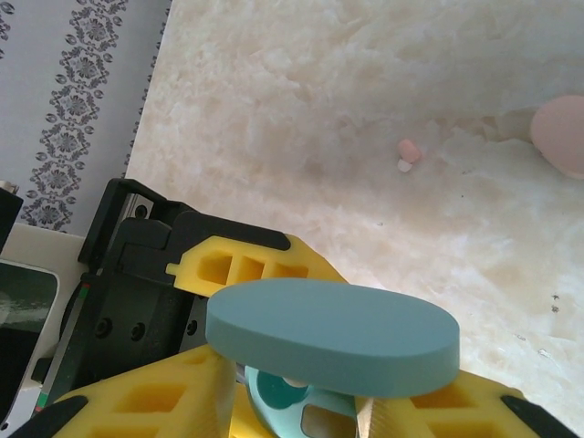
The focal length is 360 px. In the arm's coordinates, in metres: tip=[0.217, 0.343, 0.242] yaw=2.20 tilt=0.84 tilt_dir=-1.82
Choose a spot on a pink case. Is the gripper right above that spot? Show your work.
Pink case: pixel (561, 132)
Going straight down, the gripper lands at: (464, 305)
Error right in the picture ~ 0.074 m
Error up in the picture ~ 0.117 m
Picture right, in the arm's axes = (cos(yaw), sin(yaw)) = (cos(2.20), sin(2.20)) = (-0.589, 0.808)
Picture up, in the arm's axes = (-sin(yaw), cos(yaw)) = (-0.808, -0.589)
Move = error right * picture right + error up * picture up = 0.074 * (-0.589, 0.808) + 0.117 * (-0.808, -0.589) = (-0.138, -0.009) m
New position = tip + move = (0.217, 0.343) + (-0.138, -0.009) = (0.079, 0.334) m
Length of the move = sqrt((-0.138)**2 + (-0.009)**2) = 0.138 m
Lined up (within 0.02 m)? 0.138 >= 0.02, so no
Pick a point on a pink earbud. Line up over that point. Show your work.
Pink earbud: pixel (408, 152)
Going straight down, the gripper lands at: (464, 305)
Error right in the picture ~ -0.033 m
Error up in the picture ~ 0.129 m
Picture right, in the arm's axes = (cos(yaw), sin(yaw)) = (cos(2.20), sin(2.20)) = (-0.589, 0.808)
Picture up, in the arm's axes = (-sin(yaw), cos(yaw)) = (-0.808, -0.589)
Move = error right * picture right + error up * picture up = -0.033 * (-0.589, 0.808) + 0.129 * (-0.808, -0.589) = (-0.085, -0.103) m
New position = tip + move = (0.217, 0.343) + (-0.085, -0.103) = (0.132, 0.240) m
Length of the move = sqrt((-0.085)**2 + (-0.103)**2) = 0.134 m
Lined up before moving (within 0.02 m)? 0.134 >= 0.02, so no
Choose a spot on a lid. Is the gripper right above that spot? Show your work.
Lid: pixel (333, 333)
Going straight down, the gripper lands at: (464, 305)
Error right in the picture ~ 0.021 m (measured in the arm's xy plane; from this camera angle, the point appears left of the landing spot)
Error up in the picture ~ 0.011 m (measured in the arm's xy plane; from this camera angle, the point appears below the landing spot)
Picture right, in the arm's axes = (cos(yaw), sin(yaw)) = (cos(2.20), sin(2.20)) = (-0.589, 0.808)
Picture up, in the arm's axes = (-sin(yaw), cos(yaw)) = (-0.808, -0.589)
Move = error right * picture right + error up * picture up = 0.021 * (-0.589, 0.808) + 0.011 * (-0.808, -0.589) = (-0.021, 0.010) m
New position = tip + move = (0.217, 0.343) + (-0.021, 0.010) = (0.196, 0.353) m
Length of the move = sqrt((-0.021)**2 + 0.010**2) = 0.023 m
Lined up (within 0.02 m)? 0.023 >= 0.02, so no
